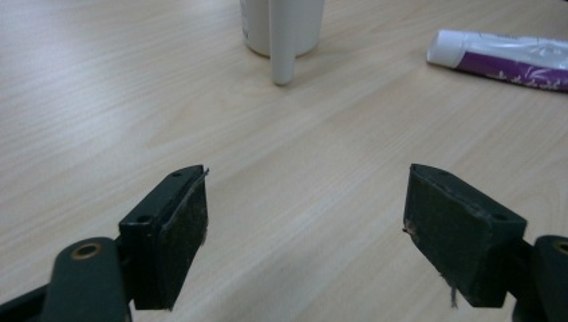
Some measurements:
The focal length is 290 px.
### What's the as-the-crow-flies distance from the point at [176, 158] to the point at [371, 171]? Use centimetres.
Roughly 12.4 cm.

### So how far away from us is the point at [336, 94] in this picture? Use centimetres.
Roughly 23.3 cm.

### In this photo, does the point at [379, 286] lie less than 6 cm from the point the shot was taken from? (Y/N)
N.

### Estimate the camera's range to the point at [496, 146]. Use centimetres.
Roughly 20.5 cm.

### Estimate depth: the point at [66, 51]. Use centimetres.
Roughly 25.2 cm.

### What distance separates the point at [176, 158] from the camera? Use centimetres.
Roughly 18.3 cm.

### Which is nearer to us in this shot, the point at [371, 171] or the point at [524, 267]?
The point at [524, 267].

